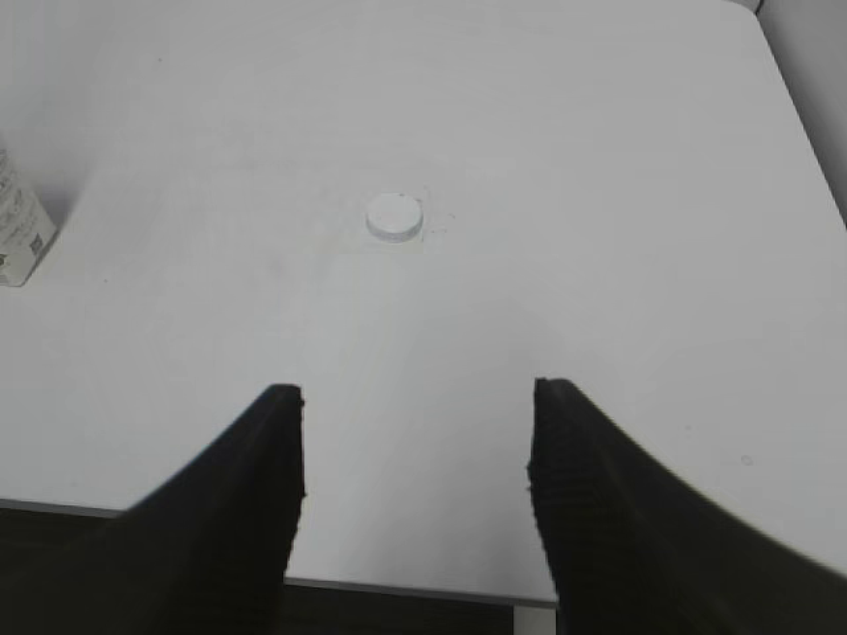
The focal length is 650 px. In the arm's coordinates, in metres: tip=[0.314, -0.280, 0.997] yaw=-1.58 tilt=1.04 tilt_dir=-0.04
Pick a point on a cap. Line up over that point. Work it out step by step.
Cap: at (393, 218)
Where the gripper would land: (388, 626)
Gap right in the image ~ 0.000 m
Gap up in the image ~ 0.252 m
Image right, in the arm's axes = (cos(yaw), sin(yaw)) = (cos(-1.58), sin(-1.58)) = (-0.009, -1.000)
Image up, in the arm's axes = (-sin(yaw), cos(yaw)) = (1.000, -0.009)
Move = gap right * image right + gap up * image up = 0.000 * (-0.009, -1.000) + 0.252 * (1.000, -0.009) = (0.252, -0.002) m
Goal = tip + move = (0.314, -0.280) + (0.252, -0.002) = (0.566, -0.282) m
Length of the move = sqrt(0.252**2 + (-0.002)**2) = 0.252 m
Already lined up (within 0.02 m)? 0.252 >= 0.02, so no
